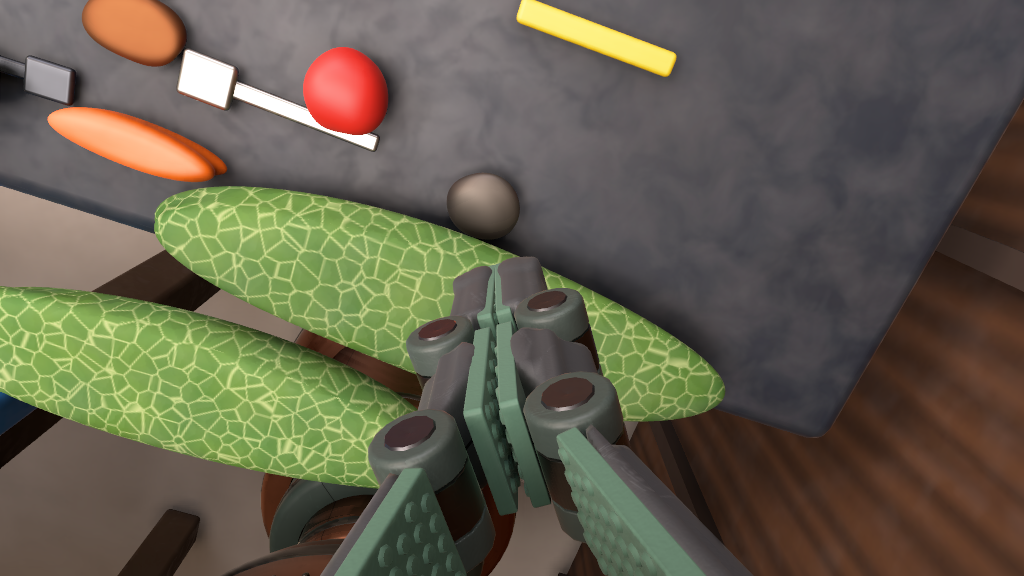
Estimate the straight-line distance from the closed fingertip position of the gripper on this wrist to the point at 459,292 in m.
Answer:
0.016

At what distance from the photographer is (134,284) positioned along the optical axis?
914mm

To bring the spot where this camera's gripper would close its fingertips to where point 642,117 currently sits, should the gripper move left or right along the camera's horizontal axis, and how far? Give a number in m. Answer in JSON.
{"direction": "right", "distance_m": 0.100}

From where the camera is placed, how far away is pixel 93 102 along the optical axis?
49.2 cm

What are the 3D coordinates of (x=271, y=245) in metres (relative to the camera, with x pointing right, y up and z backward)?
(-0.169, 0.030, -0.458)

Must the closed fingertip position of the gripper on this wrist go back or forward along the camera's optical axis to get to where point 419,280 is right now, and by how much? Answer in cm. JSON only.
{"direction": "forward", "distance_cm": 29.7}

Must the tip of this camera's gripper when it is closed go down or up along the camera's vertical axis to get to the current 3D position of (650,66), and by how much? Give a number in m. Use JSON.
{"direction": "up", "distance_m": 0.172}

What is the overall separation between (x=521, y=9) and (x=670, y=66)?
11.5 centimetres

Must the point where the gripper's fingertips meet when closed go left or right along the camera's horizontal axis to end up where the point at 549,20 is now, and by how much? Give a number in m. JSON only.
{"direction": "right", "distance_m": 0.028}

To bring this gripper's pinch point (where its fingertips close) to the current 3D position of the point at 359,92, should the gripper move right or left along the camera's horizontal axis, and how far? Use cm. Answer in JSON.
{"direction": "left", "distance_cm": 10.1}

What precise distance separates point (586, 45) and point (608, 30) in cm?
1.8

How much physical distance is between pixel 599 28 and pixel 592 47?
0.044 ft

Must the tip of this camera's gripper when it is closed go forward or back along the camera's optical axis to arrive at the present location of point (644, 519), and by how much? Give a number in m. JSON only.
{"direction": "back", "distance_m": 0.090}

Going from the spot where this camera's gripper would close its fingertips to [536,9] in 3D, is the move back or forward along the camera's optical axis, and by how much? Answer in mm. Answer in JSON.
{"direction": "forward", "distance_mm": 292}

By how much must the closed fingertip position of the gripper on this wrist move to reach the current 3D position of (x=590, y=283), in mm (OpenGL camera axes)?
(66, 14, -371)

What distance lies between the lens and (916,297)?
0.735 metres

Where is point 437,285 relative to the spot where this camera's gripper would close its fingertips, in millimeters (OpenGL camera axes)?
(-52, 12, -298)

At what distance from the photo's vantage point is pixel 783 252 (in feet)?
1.745

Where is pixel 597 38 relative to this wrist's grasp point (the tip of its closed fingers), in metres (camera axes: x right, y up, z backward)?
(0.063, 0.190, -0.298)

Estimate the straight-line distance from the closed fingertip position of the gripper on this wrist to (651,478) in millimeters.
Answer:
79
